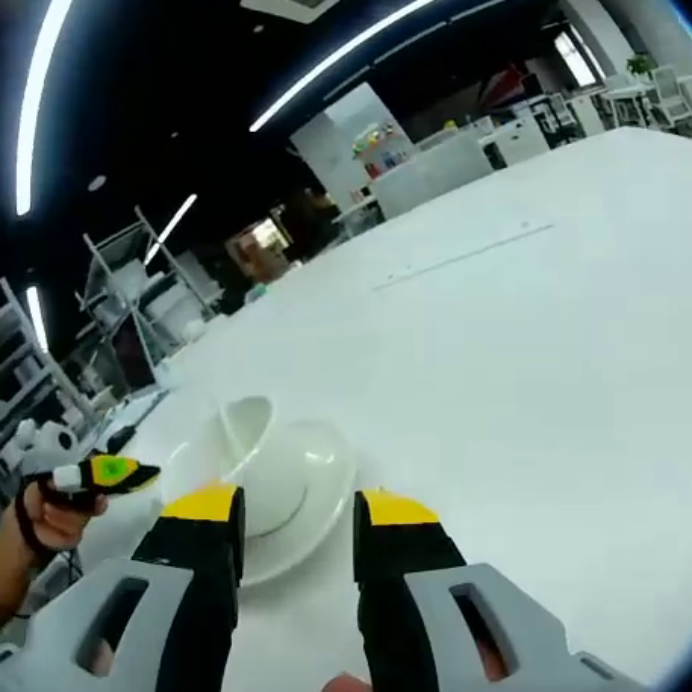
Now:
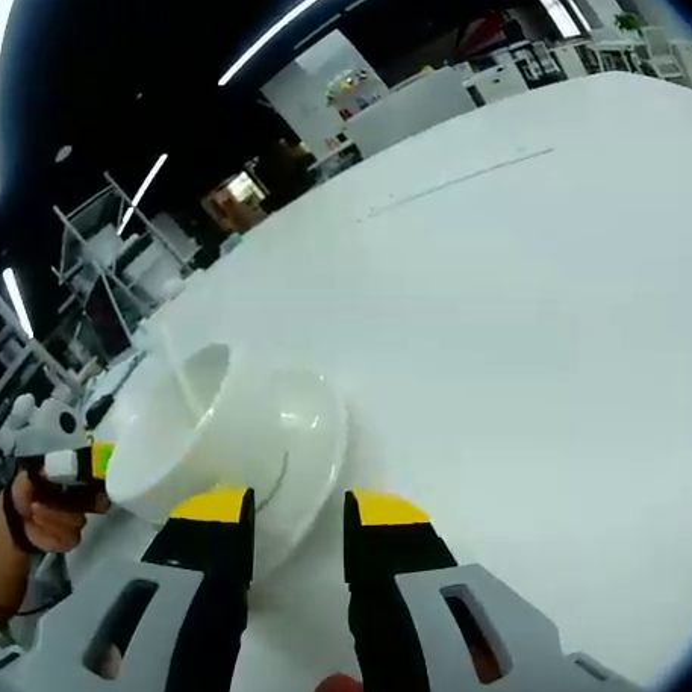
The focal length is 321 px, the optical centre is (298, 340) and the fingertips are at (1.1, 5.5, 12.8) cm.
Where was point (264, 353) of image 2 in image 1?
[284, 402]
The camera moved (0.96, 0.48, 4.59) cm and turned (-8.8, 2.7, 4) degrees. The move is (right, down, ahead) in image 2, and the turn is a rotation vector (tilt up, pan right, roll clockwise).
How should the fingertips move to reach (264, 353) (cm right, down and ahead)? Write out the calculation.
Match in image 1: (284, 402)
Lens distortion: small
With the camera's turn undone = (284, 402) rotated by (8.8, -2.7, -4) degrees = (272, 353)
Shift in x = 272 - 264 = 8 px, too small to triangulate
Estimated depth ~ 30.2 cm
Right of the camera = (x - centre x) * depth / focal length = (264 - 298) * 30.2 / 321 = -3.2 cm
Down from the camera = (y - centre y) * depth / focal length = (353 - 340) * 30.2 / 321 = 1.2 cm
From the fingertips = (right, down, depth) - fingertips = (-3.2, 1.2, 30.2) - (1.1, 5.5, 12.8) = (-4.3, -4.3, 17.4) cm
Between the fingers? no
